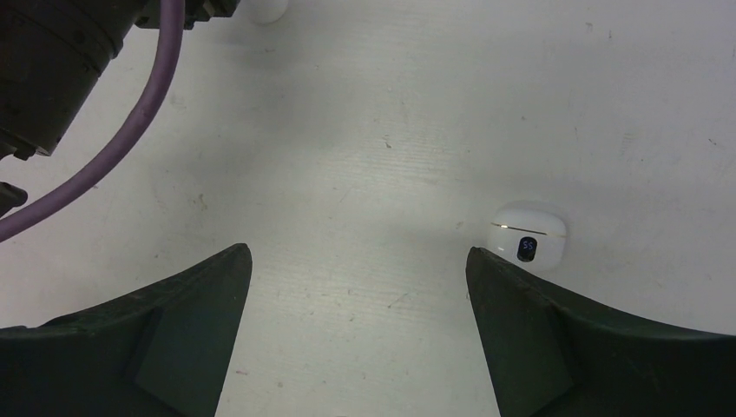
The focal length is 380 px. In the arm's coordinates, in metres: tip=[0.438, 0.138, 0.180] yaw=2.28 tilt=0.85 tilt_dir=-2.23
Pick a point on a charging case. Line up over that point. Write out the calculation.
Charging case: at (528, 232)
Going straight down, the gripper lands at: (405, 221)
Error right in the picture: about 0.093 m
Error up in the picture: about -0.004 m
Picture right, in the arm's axes = (cos(yaw), sin(yaw)) = (cos(2.28), sin(2.28)) = (-0.651, 0.759)
Picture up, in the arm's axes = (-sin(yaw), cos(yaw)) = (-0.759, -0.651)
Move = error right * picture right + error up * picture up = 0.093 * (-0.651, 0.759) + (-0.004) * (-0.759, -0.651) = (-0.058, 0.073) m
Target = tip + move = (0.438, 0.138) + (-0.058, 0.073) = (0.380, 0.211) m
Distance to move = sqrt((-0.058)^2 + 0.073^2) = 0.093 m
Lined up before the move (within 0.02 m)? 0.093 >= 0.02, so no
